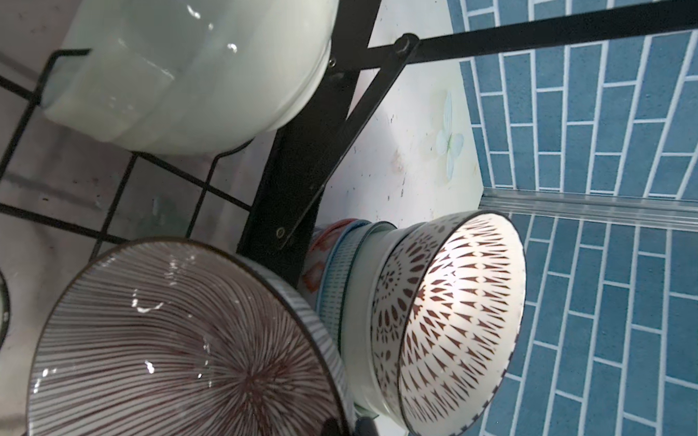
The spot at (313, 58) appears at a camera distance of 11.3 centimetres.
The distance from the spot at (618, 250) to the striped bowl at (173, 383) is 71.1 centimetres.
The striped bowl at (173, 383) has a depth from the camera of 13.6 centimetres.
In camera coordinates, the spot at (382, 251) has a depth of 18.1 centimetres.
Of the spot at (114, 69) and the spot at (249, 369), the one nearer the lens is the spot at (114, 69).
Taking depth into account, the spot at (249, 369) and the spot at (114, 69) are 10.8 centimetres apart.
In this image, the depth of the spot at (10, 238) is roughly 13.4 centimetres.
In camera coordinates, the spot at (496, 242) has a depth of 20.4 centimetres.
